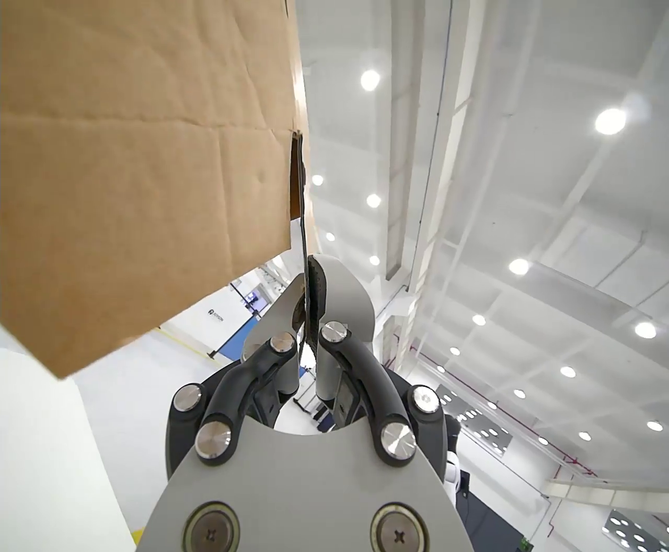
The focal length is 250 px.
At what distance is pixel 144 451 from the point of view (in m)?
1.507

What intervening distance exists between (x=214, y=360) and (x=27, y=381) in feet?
13.733

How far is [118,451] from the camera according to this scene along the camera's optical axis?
1.356 metres

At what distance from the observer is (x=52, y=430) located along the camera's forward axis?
334 mm

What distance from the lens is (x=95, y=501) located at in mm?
302

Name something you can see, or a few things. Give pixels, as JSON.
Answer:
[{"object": "high ceiling", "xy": [523, 172]}]

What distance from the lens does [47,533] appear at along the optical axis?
0.225m

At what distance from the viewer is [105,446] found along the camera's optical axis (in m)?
1.309

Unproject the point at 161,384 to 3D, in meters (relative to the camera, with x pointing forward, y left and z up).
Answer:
(2.296, 1.349, -0.987)

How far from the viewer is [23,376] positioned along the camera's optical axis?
1.189ft

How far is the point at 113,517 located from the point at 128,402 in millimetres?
1855

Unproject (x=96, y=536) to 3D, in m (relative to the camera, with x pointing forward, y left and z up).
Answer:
(0.266, 0.243, -0.300)

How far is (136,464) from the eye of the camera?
1.380 meters

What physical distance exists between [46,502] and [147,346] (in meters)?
2.862
